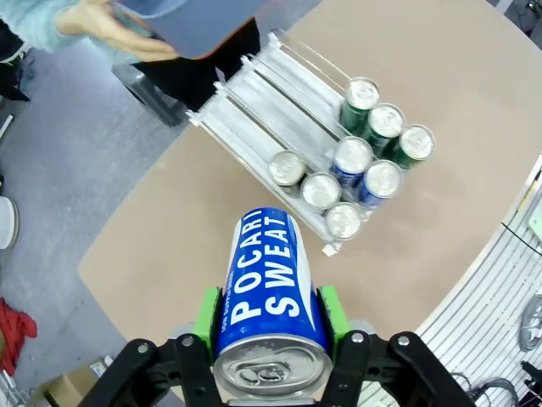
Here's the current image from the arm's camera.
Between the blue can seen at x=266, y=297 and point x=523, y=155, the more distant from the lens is point x=523, y=155.
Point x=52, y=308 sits 1559 millimeters from the camera.
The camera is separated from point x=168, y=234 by 574 millimeters.
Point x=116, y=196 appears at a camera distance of 1574 millimeters.
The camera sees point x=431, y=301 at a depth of 490 millimeters.
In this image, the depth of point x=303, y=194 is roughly 420 millimeters.
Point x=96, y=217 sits 1577 millimeters from the camera.
